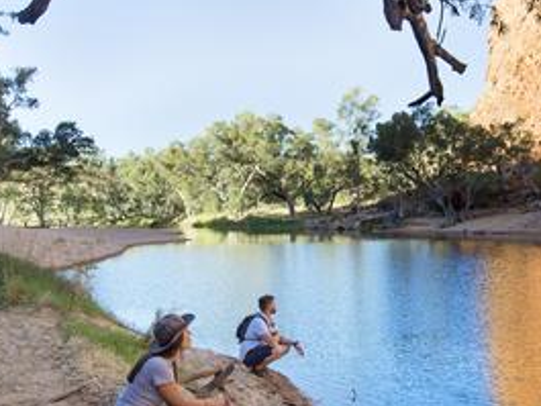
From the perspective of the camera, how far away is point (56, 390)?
6200mm

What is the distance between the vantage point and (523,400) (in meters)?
9.30

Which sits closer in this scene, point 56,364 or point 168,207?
point 56,364

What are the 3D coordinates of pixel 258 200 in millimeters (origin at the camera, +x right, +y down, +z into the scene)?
(-946, -200, 71264)

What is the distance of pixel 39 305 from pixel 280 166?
53.2 metres

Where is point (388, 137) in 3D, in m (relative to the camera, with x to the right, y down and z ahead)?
(6.76, -3.73, 48.81)

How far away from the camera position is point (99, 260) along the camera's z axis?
1293 inches

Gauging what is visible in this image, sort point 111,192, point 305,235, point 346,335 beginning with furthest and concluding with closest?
1. point 111,192
2. point 305,235
3. point 346,335

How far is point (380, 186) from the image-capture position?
207ft

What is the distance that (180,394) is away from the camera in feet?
13.0

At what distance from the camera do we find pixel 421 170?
5015cm

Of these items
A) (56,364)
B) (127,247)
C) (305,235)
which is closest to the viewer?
(56,364)

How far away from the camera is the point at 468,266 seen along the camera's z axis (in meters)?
24.5

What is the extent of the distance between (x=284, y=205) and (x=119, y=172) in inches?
638

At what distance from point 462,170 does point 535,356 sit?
37529mm

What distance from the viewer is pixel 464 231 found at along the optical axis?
141 feet

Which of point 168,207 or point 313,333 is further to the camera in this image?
point 168,207

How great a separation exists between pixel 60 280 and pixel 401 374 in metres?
5.58

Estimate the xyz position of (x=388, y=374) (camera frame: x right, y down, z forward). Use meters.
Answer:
(1.51, 2.16, 10.99)

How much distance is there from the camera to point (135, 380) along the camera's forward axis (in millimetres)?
4052

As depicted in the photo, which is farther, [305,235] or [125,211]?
[125,211]

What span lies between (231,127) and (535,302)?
5087cm

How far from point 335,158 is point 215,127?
10519 mm
